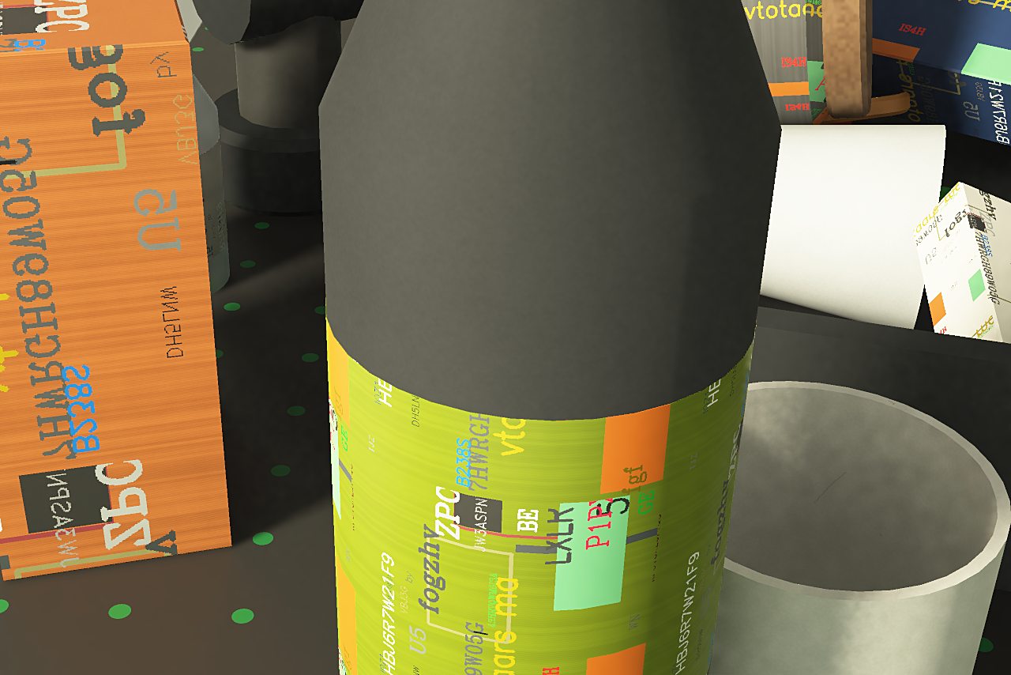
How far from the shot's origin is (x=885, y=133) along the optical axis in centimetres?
52.0

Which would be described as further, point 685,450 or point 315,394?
point 315,394

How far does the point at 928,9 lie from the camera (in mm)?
587

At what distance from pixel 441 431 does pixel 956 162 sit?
50.9cm

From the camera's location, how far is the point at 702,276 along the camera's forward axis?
0.741ft

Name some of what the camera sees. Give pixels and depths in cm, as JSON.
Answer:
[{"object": "mug", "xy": [855, 529], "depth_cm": 39.2}]

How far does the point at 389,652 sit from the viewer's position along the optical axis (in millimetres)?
268

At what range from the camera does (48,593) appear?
1.364 feet

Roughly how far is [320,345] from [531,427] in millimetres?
313

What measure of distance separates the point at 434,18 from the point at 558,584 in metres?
0.10

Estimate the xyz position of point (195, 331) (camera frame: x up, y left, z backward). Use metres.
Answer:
(0.002, 0.083, -0.395)

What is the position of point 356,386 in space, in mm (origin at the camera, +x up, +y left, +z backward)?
(-8, 25, -245)

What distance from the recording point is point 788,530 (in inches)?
15.74

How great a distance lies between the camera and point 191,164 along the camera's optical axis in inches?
14.61

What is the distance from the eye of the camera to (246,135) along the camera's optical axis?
60.8cm

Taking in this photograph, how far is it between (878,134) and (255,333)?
23.5 centimetres

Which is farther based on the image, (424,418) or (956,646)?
(956,646)

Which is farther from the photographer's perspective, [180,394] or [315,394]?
[315,394]
